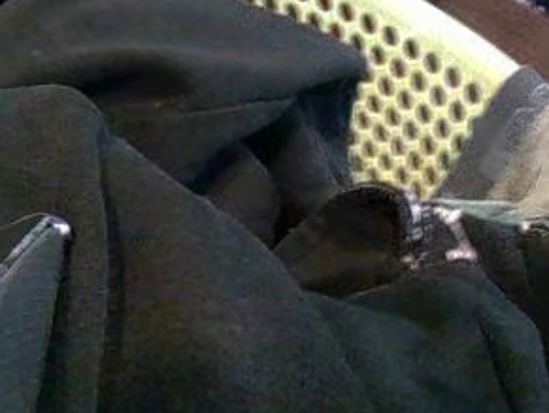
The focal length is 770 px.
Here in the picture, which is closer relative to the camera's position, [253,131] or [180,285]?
[180,285]

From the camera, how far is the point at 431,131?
36.2cm

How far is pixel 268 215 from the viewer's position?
19.8 centimetres

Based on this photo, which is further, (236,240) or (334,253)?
(334,253)

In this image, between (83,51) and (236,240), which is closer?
(236,240)

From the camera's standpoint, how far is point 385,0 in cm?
35.8

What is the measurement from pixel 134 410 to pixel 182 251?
24 millimetres

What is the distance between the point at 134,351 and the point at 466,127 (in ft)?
0.914

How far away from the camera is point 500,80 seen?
1.146ft

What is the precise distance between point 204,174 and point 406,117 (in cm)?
19.7

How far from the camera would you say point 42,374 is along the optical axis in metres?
0.102

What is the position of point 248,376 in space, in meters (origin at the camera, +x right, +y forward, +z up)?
(-0.003, 0.097, -0.021)

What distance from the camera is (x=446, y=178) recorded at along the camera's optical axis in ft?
1.169

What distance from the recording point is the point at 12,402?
85 millimetres

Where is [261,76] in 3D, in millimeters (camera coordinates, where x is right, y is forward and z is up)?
(-4, 196, 34)

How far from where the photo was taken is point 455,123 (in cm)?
35.6

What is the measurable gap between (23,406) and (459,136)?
297 millimetres

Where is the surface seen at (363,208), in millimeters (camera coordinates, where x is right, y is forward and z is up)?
(21, 189, 0)

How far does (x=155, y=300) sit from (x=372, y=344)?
0.036 m

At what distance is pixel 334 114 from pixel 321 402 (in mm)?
145

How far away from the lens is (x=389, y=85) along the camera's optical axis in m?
0.368
